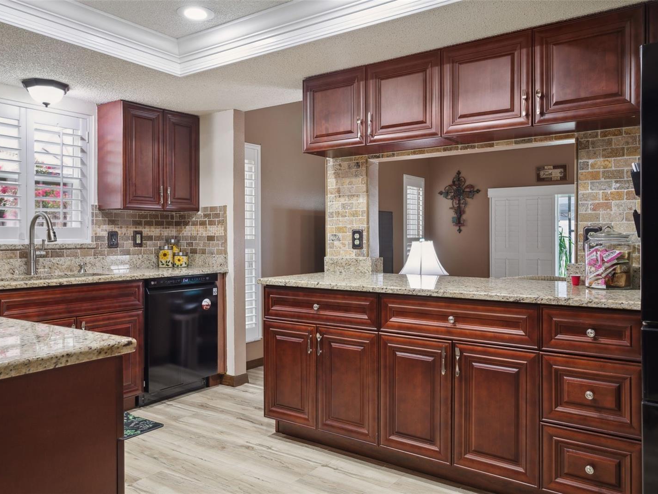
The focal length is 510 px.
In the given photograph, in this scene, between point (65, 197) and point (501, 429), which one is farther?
point (65, 197)

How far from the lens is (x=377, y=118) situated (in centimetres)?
295

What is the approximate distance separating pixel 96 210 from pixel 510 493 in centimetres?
346

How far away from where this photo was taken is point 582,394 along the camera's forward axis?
6.80ft

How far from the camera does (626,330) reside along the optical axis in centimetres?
197

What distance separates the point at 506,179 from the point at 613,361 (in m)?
5.49

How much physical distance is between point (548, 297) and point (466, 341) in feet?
1.40

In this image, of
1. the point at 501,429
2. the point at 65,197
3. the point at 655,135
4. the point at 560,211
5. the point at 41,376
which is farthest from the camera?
the point at 560,211

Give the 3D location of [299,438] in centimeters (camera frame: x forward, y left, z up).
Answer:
(302, 17, -113)

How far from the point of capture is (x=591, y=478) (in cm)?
205

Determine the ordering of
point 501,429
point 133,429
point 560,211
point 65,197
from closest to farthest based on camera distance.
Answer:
1. point 501,429
2. point 133,429
3. point 65,197
4. point 560,211

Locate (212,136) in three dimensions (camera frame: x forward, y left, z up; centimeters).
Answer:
(432, 98, 92)

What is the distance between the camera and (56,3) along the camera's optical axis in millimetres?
2582

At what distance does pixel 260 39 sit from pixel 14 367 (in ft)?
7.49

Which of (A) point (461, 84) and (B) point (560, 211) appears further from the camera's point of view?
(B) point (560, 211)

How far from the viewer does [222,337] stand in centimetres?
421

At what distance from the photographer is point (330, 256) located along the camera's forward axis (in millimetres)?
3552

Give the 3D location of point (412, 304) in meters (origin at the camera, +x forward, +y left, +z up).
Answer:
(2.50, -0.41, -0.28)

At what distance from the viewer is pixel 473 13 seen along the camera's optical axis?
7.57 feet

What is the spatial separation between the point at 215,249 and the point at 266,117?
4.91 feet

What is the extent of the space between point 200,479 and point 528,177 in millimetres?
5914

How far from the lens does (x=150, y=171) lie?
406 centimetres

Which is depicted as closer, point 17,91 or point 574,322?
point 574,322
